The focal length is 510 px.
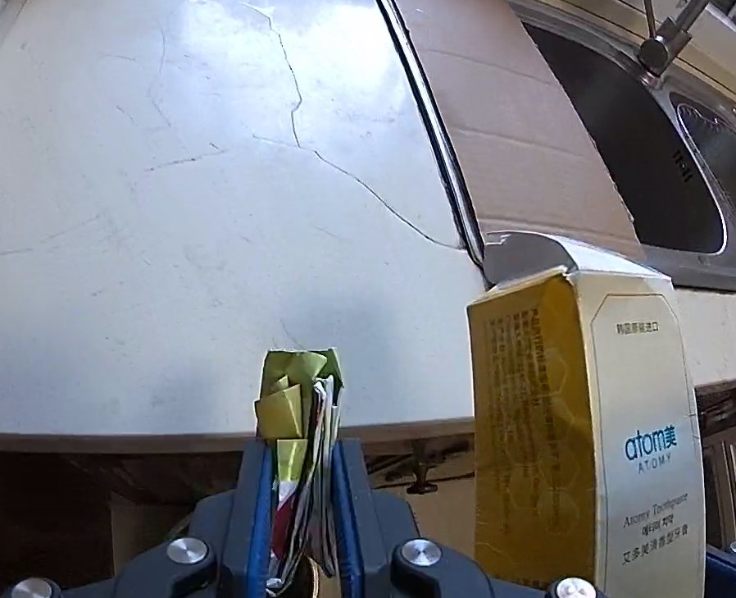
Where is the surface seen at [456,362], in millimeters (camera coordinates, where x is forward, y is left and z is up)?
(267, -48, -34)

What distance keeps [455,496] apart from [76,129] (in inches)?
39.25

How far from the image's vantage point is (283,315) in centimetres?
24.8

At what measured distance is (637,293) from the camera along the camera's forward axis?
0.413 feet

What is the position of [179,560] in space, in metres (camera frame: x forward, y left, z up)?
(0.070, 0.030, -0.043)

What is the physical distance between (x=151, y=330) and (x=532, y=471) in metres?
0.180

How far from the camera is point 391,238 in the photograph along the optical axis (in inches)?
11.45

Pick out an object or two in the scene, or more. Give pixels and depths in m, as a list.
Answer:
- crumpled green wrapper (296, 403): 0.120 m
- toothpaste box (589, 463): 0.109 m
- countertop (173, 166): 0.269 m

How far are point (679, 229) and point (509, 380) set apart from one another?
536 millimetres

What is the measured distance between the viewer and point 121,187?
0.829 ft

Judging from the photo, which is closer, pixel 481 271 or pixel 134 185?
pixel 134 185

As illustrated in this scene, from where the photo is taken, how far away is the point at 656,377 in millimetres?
121

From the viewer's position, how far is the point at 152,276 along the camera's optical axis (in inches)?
9.24

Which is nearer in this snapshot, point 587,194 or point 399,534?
point 399,534

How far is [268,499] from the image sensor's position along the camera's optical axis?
0.094 metres

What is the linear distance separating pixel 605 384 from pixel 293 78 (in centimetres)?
30.2

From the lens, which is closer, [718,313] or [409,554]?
[409,554]

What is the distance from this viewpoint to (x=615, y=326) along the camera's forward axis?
12.0cm
